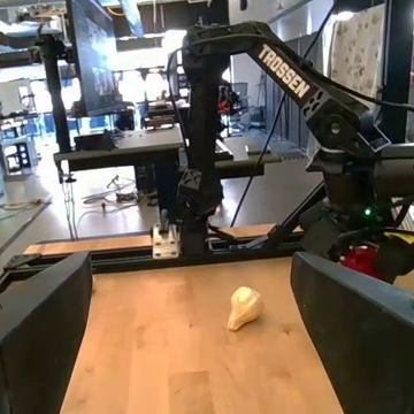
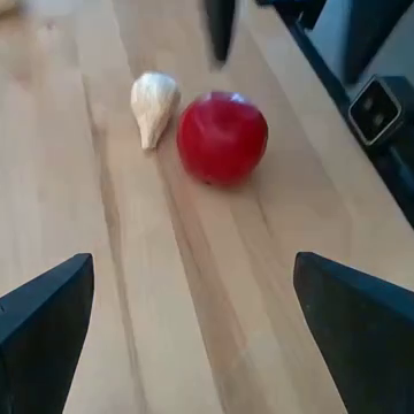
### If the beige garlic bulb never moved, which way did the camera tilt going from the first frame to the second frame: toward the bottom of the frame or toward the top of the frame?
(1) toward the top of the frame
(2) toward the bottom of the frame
(2) toward the bottom of the frame

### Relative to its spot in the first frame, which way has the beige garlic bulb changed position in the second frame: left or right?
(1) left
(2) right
(1) left

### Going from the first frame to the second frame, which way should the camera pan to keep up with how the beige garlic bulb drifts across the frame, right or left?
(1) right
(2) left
(2) left

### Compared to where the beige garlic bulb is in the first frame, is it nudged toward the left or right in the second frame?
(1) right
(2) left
(2) left

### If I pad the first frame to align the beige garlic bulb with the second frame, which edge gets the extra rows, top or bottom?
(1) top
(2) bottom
(2) bottom

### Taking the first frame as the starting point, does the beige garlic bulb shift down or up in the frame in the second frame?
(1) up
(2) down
(1) up

